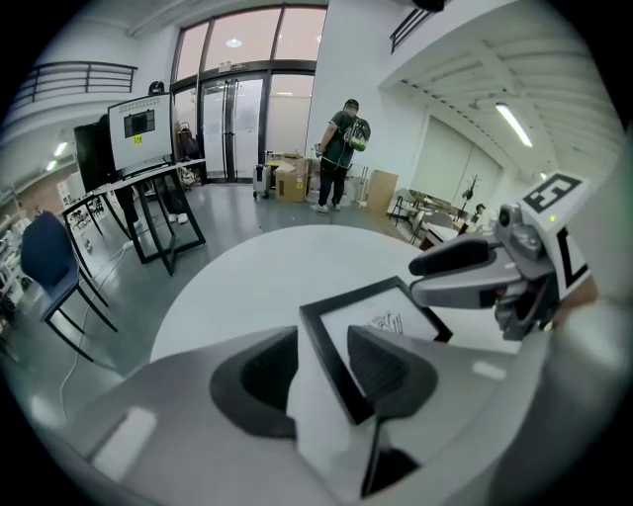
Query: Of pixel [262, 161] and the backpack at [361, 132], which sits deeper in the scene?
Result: pixel [262, 161]
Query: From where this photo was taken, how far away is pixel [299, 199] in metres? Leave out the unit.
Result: 2.52
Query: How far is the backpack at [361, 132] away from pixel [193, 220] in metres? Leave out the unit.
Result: 2.12
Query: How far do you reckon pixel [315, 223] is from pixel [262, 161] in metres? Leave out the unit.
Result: 2.34
